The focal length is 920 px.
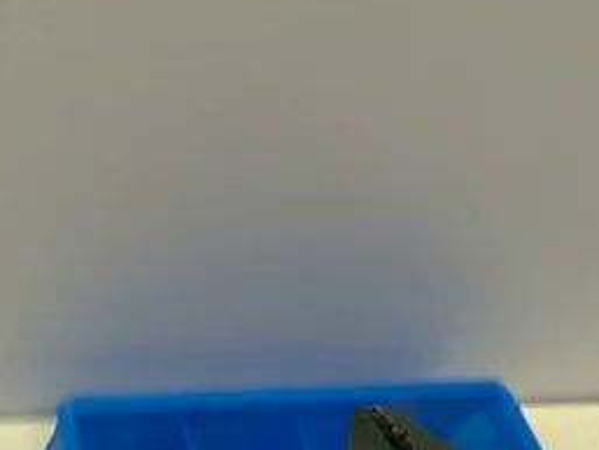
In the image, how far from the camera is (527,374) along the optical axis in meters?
0.78

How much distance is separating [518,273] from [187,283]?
0.24 m

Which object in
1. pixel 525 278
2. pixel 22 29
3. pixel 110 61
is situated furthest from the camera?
pixel 525 278

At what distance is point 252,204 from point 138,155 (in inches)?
3.17

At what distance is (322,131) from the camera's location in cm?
46.5

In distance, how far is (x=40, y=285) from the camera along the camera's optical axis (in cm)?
47.8

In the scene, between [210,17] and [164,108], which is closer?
[210,17]

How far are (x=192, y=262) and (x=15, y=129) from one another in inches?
5.86

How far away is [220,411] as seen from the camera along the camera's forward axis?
21.84 inches

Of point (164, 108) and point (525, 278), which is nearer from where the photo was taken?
point (164, 108)

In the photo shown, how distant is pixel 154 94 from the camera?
15.95 inches

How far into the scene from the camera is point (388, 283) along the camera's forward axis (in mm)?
598

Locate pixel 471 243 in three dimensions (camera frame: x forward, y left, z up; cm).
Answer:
(59.3, -10.4, -1.3)

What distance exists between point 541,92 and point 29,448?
1.193 ft

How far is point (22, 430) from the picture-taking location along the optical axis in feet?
1.85

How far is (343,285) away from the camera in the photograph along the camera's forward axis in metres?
0.58

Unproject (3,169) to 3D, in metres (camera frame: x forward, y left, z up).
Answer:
(0.405, 0.135, 0.026)

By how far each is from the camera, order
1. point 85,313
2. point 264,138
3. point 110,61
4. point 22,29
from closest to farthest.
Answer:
1. point 22,29
2. point 110,61
3. point 264,138
4. point 85,313

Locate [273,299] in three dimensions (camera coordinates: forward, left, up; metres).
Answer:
(0.568, 0.017, -0.046)

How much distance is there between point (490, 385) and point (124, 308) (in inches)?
11.56

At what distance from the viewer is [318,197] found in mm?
503

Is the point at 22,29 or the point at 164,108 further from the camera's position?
the point at 164,108

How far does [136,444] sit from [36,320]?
0.11 m
